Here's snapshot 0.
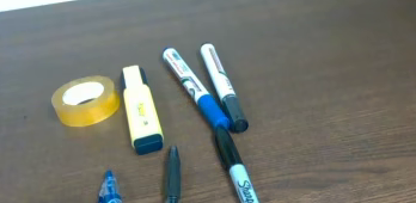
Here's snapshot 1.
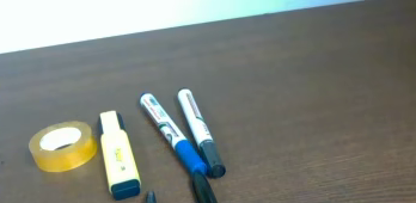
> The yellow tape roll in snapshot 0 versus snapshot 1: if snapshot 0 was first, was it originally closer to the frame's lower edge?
No
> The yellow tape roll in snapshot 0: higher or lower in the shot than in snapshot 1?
Higher
